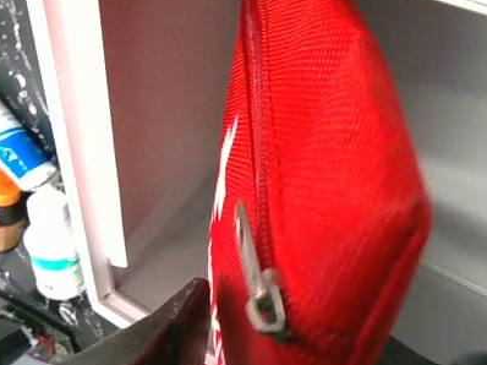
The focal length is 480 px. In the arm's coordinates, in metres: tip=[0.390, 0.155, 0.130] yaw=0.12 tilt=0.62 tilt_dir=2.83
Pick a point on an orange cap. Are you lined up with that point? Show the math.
Orange cap: at (0, 190)
Where the gripper would land, going straight down: (256, 285)
Error right in the picture ~ -0.311 m
Error up in the picture ~ -0.112 m (measured parallel to the ground, though from here the point appears above the landing spot)
Picture right, in the arm's axes = (cos(yaw), sin(yaw)) = (cos(0.12), sin(0.12)) = (0.993, 0.120)
Picture up, in the arm's axes = (-sin(yaw), cos(yaw)) = (-0.120, 0.993)
Move = error right * picture right + error up * picture up = -0.311 * (0.993, 0.120) + (-0.112) * (-0.120, 0.993) = (-0.295, -0.149) m
Target = tip + move = (0.390, 0.155) + (-0.295, -0.149) = (0.095, 0.006) m
Length of the move = sqrt((-0.295)**2 + (-0.149)**2) = 0.330 m
Lined up (within 0.02 m)? 0.330 >= 0.02, so no
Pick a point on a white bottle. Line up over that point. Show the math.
White bottle: at (49, 239)
Where the gripper would land, going straight down: (256, 285)
Error right in the picture ~ -0.253 m
Error up in the picture ~ -0.137 m (measured parallel to the ground, though from here the point appears above the landing spot)
Picture right, in the arm's axes = (cos(yaw), sin(yaw)) = (cos(0.12), sin(0.12)) = (0.993, 0.120)
Picture up, in the arm's axes = (-sin(yaw), cos(yaw)) = (-0.120, 0.993)
Move = error right * picture right + error up * picture up = -0.253 * (0.993, 0.120) + (-0.137) * (-0.120, 0.993) = (-0.235, -0.166) m
Target = tip + move = (0.390, 0.155) + (-0.235, -0.166) = (0.155, -0.011) m
Length of the move = sqrt((-0.235)**2 + (-0.166)**2) = 0.288 m
Lined up before the move (within 0.02 m)? 0.288 >= 0.02, so no
